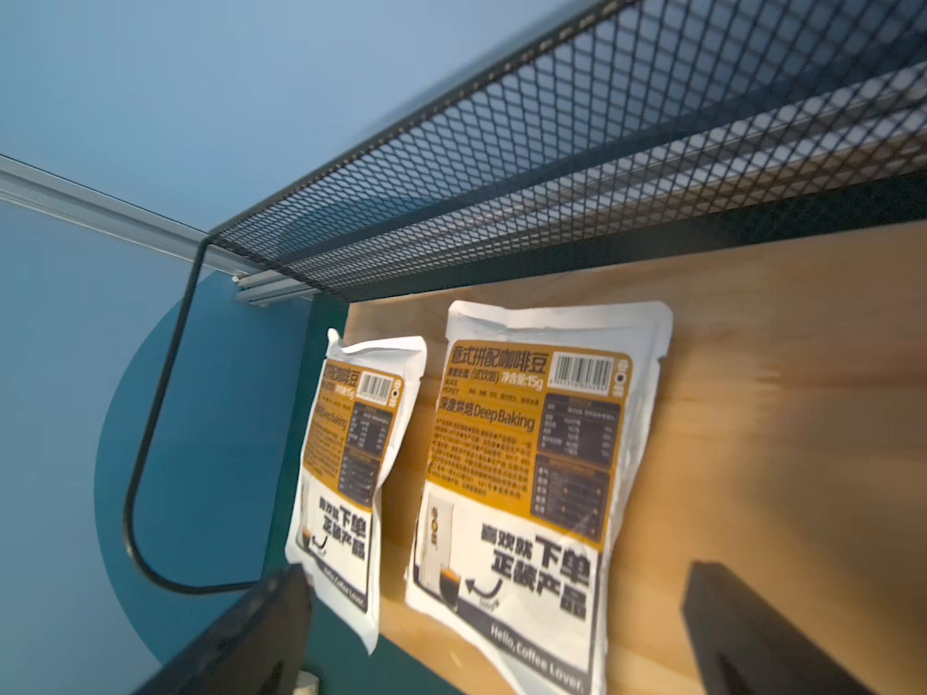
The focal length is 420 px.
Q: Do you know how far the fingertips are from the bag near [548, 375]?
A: about 0.072 m
